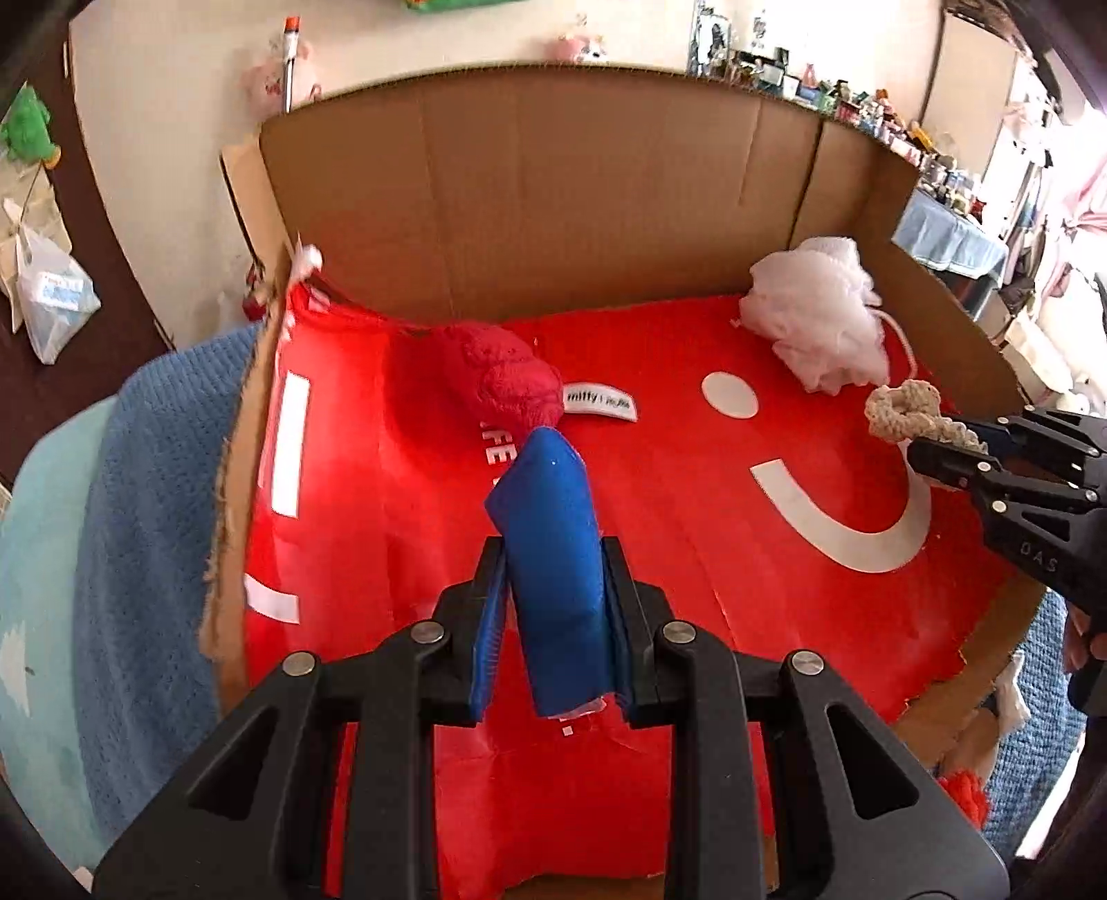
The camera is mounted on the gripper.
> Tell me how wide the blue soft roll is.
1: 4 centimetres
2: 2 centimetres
2
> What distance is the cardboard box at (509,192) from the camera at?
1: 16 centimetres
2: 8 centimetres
1
